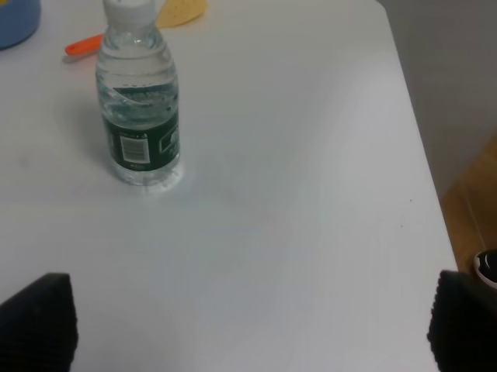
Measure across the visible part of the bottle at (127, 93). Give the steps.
True span: about 5.8 cm
Endpoints: (98, 95), (177, 92)
Span in pixels = sqrt((177 - 98)^2 + (95 - 92)^2) = 79 px
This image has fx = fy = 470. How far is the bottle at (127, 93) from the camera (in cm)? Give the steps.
Depth = focal length * true span / span in pixels = 470 * 5.8 / 79 = 34.5 cm
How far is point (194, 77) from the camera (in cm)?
51.3
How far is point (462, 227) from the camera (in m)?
1.437
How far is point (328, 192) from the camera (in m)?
0.442
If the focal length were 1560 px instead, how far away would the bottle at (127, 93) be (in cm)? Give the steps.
Depth = focal length * true span / span in pixels = 1560 * 5.8 / 79 = 114.5 cm
